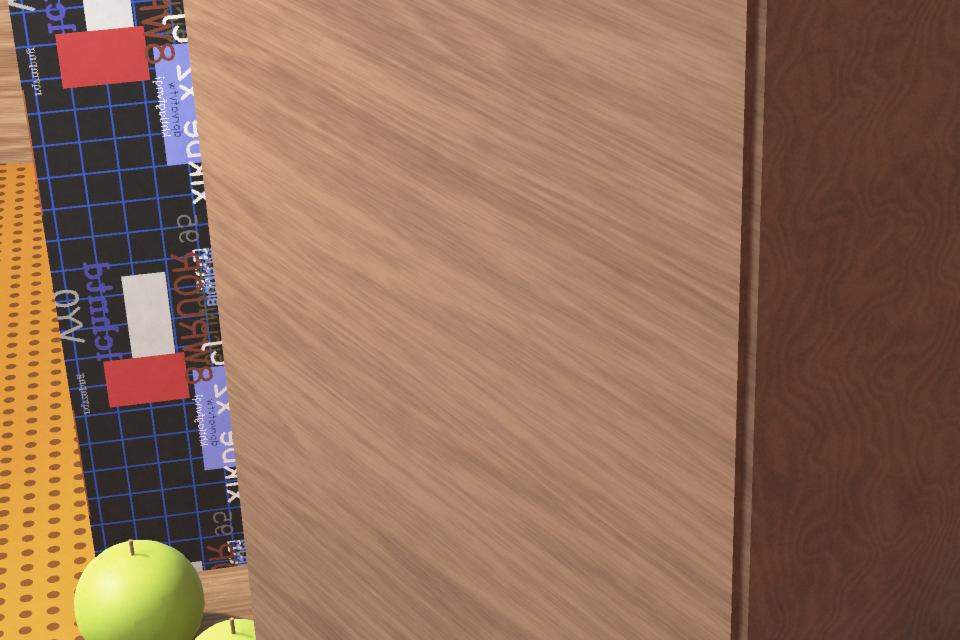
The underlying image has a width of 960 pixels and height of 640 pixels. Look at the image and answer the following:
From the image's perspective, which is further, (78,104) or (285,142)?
(78,104)

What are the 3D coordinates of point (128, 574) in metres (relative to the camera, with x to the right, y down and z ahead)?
(-0.207, 0.150, 1.201)

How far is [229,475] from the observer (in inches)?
62.30

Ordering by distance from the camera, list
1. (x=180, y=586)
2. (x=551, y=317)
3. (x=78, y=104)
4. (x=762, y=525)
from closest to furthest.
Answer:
1. (x=762, y=525)
2. (x=551, y=317)
3. (x=180, y=586)
4. (x=78, y=104)

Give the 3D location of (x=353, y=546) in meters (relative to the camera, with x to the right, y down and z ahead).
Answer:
(-0.060, 0.107, 0.964)

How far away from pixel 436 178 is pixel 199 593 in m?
0.508

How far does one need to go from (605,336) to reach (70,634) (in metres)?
1.825

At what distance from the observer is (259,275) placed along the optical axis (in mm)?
957

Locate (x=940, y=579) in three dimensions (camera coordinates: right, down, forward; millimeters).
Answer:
(176, 99, 776)

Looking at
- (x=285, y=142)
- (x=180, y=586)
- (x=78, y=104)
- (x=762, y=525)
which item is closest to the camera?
(x=762, y=525)

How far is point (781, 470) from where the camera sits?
69.3 cm

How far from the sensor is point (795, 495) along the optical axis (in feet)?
2.307

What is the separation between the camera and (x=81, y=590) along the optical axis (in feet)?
3.975

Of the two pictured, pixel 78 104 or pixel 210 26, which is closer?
pixel 210 26

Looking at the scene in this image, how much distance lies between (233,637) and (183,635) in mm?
65

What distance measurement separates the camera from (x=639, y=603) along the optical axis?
765mm

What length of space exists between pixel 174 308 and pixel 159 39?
21.0 centimetres

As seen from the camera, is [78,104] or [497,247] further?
[78,104]

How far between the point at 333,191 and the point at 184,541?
0.790m

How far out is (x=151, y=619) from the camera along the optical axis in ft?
3.922

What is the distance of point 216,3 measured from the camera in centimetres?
90.5

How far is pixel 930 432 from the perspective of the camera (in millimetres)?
736

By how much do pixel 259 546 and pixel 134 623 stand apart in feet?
0.553
